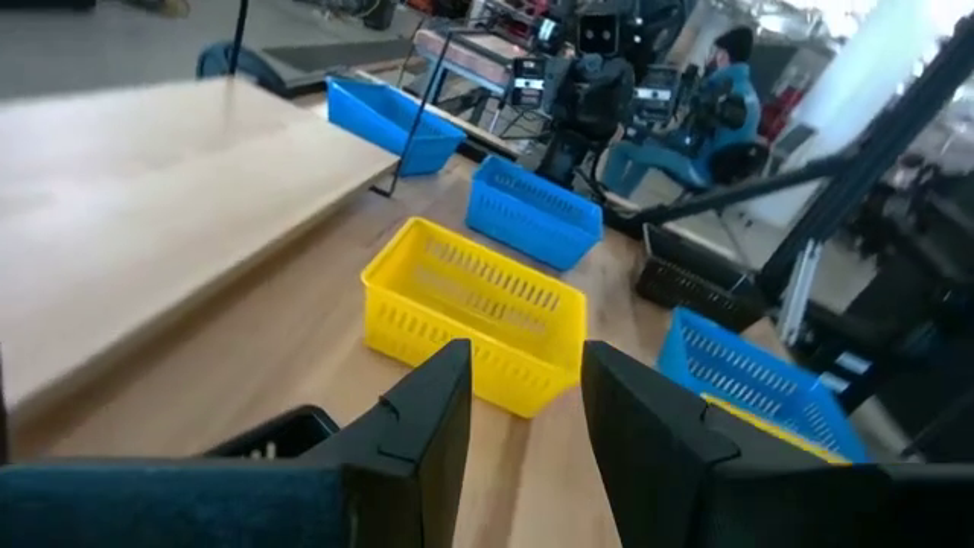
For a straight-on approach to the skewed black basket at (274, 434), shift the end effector 9.8 cm to the left and 7.2 cm down.
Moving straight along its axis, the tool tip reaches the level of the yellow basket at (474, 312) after 28.0 cm.
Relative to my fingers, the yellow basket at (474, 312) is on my left.
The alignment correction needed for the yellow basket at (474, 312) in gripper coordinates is 2.5 cm to the left and 11.1 cm down.
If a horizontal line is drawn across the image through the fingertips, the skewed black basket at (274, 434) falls below it.
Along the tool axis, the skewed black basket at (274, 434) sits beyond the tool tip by 6.8 cm.
